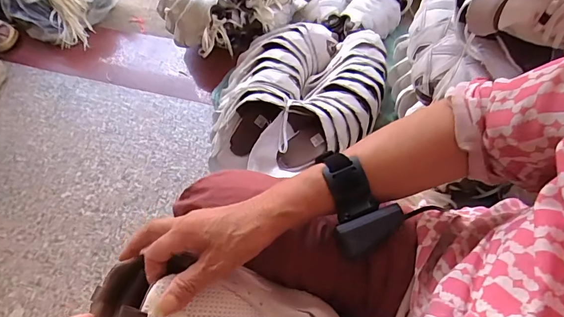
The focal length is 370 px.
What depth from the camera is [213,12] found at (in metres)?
1.068

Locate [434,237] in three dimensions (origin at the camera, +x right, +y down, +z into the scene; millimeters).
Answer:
(155, 80, 368)

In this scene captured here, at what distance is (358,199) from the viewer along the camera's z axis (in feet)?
1.138

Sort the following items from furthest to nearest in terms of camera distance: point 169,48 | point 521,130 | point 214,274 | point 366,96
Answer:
1. point 169,48
2. point 366,96
3. point 214,274
4. point 521,130

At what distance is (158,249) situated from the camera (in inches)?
13.68

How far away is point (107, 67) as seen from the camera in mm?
1242

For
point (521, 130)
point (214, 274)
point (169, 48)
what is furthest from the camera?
point (169, 48)

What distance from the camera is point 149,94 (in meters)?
1.167

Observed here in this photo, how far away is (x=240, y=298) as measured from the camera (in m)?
0.369

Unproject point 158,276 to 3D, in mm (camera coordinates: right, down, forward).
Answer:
(-112, 108, 356)

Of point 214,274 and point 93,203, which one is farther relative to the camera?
point 93,203

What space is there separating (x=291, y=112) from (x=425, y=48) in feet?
1.107

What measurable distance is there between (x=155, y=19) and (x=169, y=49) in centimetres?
24.6

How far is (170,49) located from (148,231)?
1002mm

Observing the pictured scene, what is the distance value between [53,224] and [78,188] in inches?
4.10

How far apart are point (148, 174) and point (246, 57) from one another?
420mm

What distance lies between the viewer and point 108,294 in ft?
1.193

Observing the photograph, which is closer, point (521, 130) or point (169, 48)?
point (521, 130)

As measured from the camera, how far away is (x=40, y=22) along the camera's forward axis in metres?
1.298

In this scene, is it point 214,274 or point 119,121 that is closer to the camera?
point 214,274

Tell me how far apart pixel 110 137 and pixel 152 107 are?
0.468ft

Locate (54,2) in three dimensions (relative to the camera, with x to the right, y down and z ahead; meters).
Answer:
(-0.743, -0.515, 1.282)

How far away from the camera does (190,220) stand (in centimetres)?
34.3
